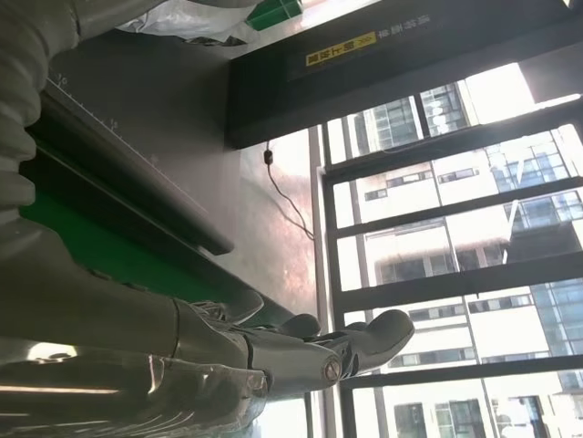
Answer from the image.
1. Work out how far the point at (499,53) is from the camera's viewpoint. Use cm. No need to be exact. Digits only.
47
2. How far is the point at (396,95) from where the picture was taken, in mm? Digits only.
514
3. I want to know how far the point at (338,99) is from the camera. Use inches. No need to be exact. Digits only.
20
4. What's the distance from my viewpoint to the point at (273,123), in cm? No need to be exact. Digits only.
53
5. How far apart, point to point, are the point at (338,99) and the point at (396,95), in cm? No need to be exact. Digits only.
8
